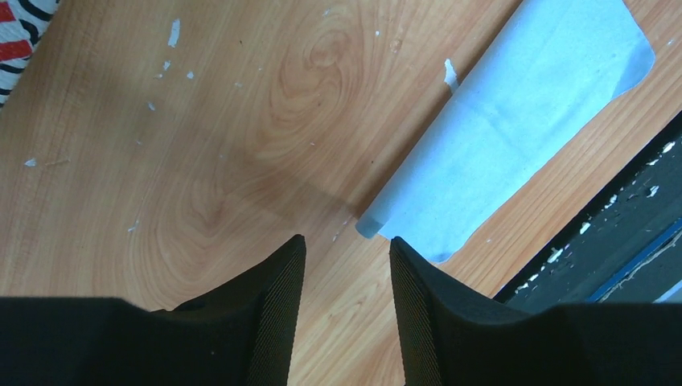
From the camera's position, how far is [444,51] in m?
0.133

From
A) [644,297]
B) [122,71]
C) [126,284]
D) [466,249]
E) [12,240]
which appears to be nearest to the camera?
[122,71]

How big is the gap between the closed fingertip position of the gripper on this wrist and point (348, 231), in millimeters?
18

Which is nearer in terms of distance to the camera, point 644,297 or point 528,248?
point 528,248

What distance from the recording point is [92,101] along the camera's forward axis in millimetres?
116

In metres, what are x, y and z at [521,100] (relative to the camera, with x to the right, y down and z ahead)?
(0.076, -0.042, 0.150)

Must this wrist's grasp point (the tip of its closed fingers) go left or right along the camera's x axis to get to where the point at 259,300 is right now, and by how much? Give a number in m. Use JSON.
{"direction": "left", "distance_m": 0.019}

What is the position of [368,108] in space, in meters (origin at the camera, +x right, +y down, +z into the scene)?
(0.009, -0.035, 0.138)

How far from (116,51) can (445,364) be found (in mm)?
129

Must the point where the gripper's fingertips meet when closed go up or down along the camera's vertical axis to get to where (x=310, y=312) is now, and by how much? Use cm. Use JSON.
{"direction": "down", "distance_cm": 4.5}

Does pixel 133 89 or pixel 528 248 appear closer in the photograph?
pixel 133 89

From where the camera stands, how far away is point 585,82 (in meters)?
0.151

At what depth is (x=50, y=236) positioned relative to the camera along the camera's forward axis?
0.137 meters

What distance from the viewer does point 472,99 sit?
0.144m

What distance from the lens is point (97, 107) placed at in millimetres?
117

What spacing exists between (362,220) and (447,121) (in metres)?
0.058

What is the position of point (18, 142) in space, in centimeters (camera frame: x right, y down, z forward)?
(-11.3, -1.8, 11.8)

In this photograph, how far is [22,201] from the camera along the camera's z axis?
12.8cm

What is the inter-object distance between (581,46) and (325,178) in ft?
0.393

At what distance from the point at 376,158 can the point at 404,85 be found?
0.032 m

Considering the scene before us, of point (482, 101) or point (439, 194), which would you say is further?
point (439, 194)

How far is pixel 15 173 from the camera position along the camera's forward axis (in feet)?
0.402

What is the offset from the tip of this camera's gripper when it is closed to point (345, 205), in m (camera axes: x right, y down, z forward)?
(0.000, -0.014, 0.010)

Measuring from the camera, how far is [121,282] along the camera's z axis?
15.5 centimetres

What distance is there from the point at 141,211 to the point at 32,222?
3.9 centimetres

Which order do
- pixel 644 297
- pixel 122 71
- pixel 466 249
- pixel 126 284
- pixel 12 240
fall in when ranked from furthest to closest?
pixel 644 297, pixel 466 249, pixel 126 284, pixel 12 240, pixel 122 71
